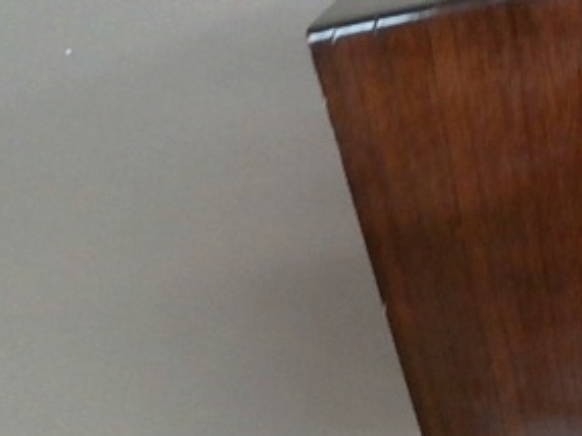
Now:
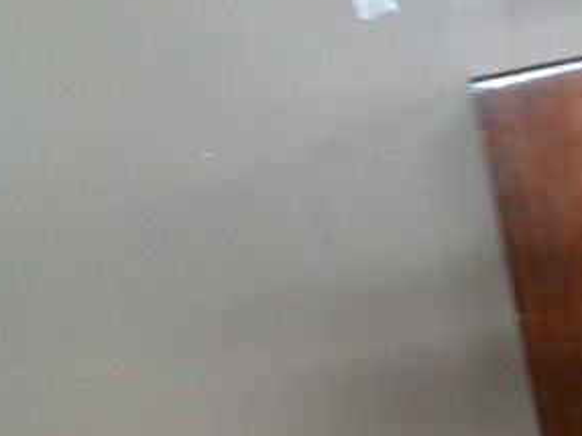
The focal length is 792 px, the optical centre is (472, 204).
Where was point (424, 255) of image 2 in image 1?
[329, 162]
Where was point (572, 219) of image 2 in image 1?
[444, 201]
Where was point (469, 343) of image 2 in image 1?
hidden
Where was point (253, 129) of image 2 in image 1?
[117, 21]
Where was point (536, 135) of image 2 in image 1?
[393, 102]
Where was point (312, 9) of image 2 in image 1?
out of view
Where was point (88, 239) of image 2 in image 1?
out of view
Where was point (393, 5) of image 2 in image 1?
out of view
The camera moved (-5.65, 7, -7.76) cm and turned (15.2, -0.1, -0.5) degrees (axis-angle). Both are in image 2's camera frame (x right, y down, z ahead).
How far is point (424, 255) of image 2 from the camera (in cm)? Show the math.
Same point in image 1: (329, 162)
Lens distortion: small
Without the rotation = (329, 162) rotated by (-15.2, 0.1, 0.5) degrees = (327, 373)
Disparity in y = 373 - 255 = 118 px
Pixels from centre = 373 - 204 = 169 px
Depth = (focal length * move down - pixels from centre * move ahead) / disparity = (792 * 7 - 169 * (-7.76)) / 118 = (5544 - (-1311.44)) / 118 = 6855.44 / 118 = 58.1 cm
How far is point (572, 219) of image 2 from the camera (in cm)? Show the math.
Same point in image 1: (444, 201)
Lens distortion: small
Without the rotation = (444, 201) rotated by (-15.2, 0.1, 0.5) degrees = (444, 416)
Disparity in y = 416 - 219 = 197 px
Pixels from centre = 416 - 204 = 212 px
Depth = (focal length * move down - pixels from centre * move ahead) / disparity = (792 * 7 - 212 * (-7.76)) / 197 = (5544 - (-1645.12)) / 197 = 7189.12 / 197 = 36.5 cm
